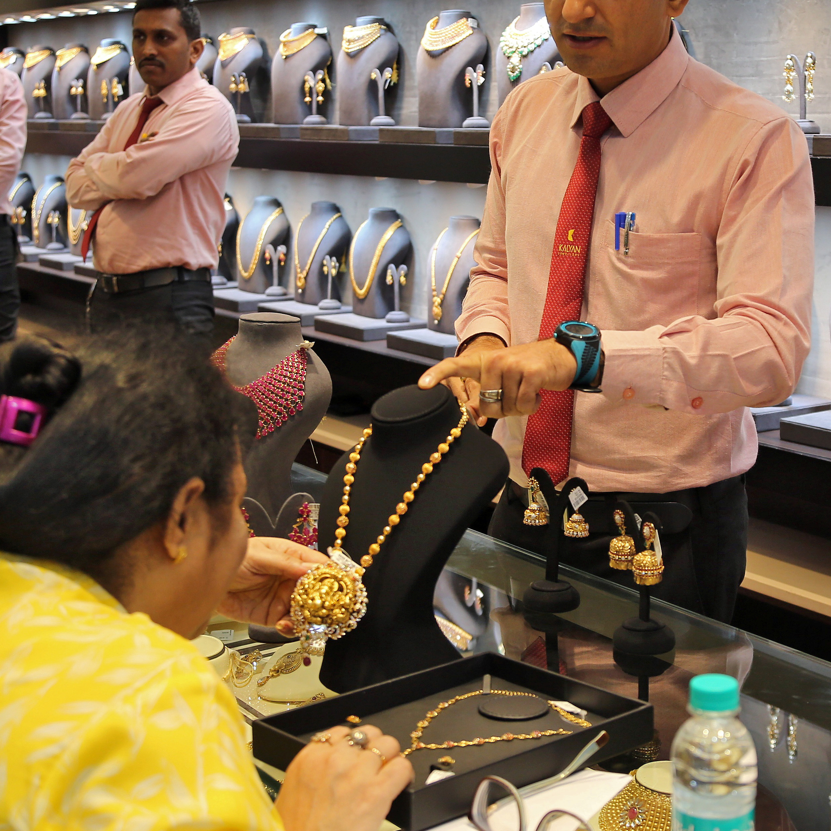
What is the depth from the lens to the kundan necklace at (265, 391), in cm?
198.7
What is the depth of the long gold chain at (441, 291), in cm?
413.3
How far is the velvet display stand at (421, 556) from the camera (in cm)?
142.9
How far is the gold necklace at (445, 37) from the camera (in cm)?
414.8
